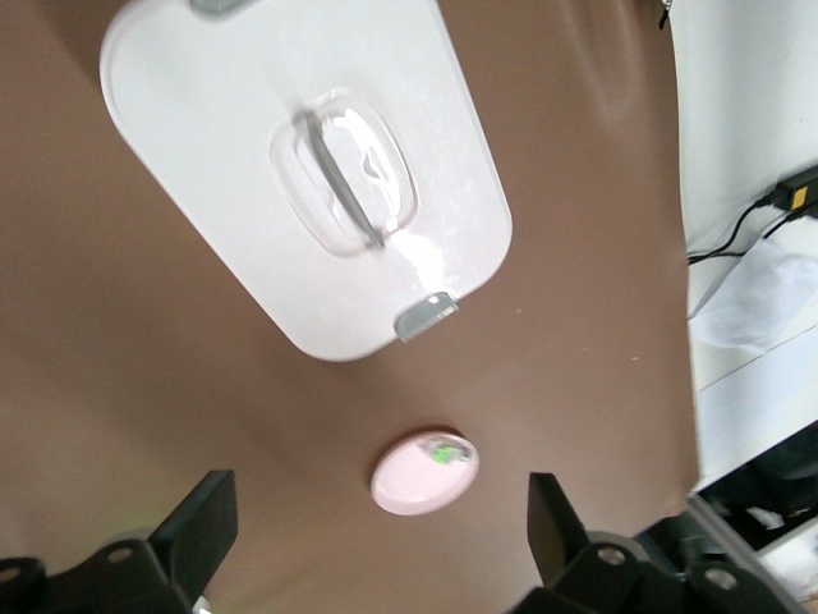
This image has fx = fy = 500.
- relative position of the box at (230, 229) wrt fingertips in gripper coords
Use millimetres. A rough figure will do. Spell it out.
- one hundred thirty-two millimetres to the left, one hundred seven millimetres up, two hundred thirty-two millimetres forward
